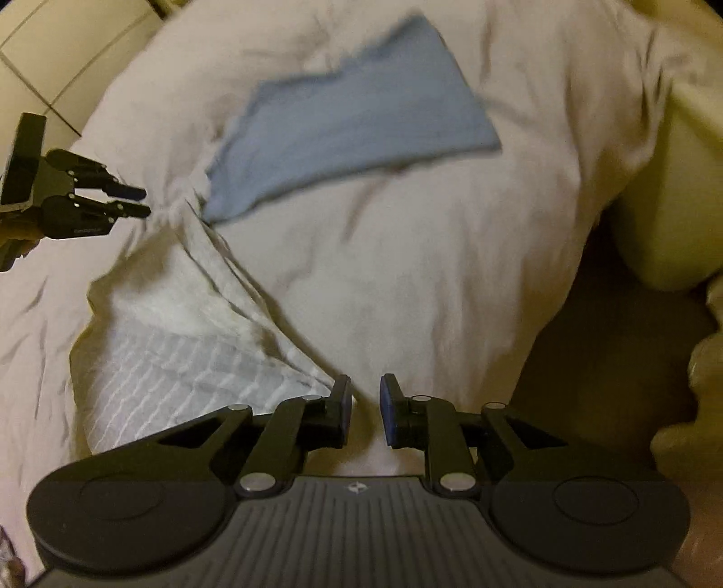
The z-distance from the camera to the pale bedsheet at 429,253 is 23.1 cm.
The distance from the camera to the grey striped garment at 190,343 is 27.6 cm.
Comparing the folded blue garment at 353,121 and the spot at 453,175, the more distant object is the folded blue garment at 353,121.
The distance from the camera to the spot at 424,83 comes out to 26.9 cm.
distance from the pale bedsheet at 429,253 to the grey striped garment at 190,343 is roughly 22.0 cm
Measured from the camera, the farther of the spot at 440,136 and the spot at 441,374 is the spot at 440,136.
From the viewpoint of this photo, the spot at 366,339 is 22.4 cm away.
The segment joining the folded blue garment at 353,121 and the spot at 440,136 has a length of 9.0 cm.
